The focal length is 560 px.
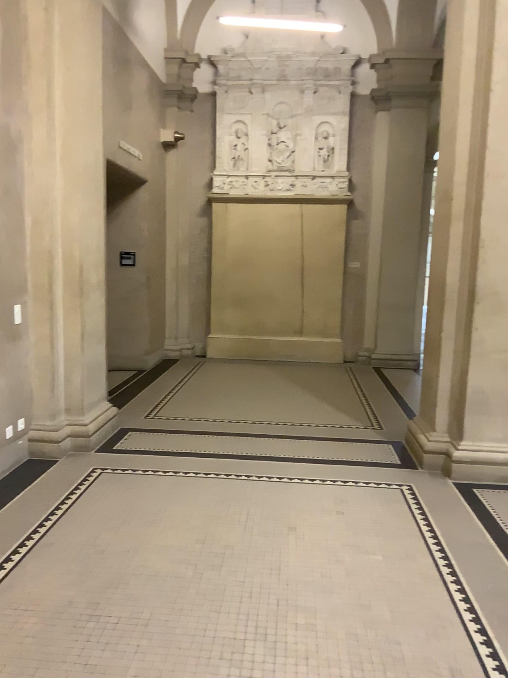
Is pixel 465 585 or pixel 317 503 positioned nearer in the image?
pixel 465 585

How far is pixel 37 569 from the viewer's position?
2873mm

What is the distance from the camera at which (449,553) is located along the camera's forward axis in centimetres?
315

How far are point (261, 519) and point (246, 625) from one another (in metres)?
1.03

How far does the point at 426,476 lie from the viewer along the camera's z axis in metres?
4.32

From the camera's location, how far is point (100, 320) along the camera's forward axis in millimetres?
4848

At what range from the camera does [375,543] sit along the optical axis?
10.7ft

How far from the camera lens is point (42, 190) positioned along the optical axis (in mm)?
4352

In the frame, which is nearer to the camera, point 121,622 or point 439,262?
point 121,622

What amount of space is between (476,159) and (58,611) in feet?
12.9

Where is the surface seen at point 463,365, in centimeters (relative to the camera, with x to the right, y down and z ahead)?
(161, 26, 430)

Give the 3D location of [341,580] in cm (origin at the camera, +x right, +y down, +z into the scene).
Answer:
(45, 127, 288)

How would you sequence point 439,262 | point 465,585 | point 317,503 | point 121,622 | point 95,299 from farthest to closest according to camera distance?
point 95,299
point 439,262
point 317,503
point 465,585
point 121,622

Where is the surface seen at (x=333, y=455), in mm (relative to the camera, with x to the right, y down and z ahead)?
(676, 1041, 4727)

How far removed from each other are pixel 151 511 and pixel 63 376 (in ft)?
5.43

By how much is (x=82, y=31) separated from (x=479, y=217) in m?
3.46

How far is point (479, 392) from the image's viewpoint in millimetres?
4254

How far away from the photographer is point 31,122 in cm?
420

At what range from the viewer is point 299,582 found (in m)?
2.84

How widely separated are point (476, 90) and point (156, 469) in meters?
3.65

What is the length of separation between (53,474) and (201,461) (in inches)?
43.8

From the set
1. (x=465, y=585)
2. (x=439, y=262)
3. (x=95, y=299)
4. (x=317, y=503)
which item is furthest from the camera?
(x=95, y=299)

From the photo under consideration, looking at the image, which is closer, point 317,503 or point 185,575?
point 185,575
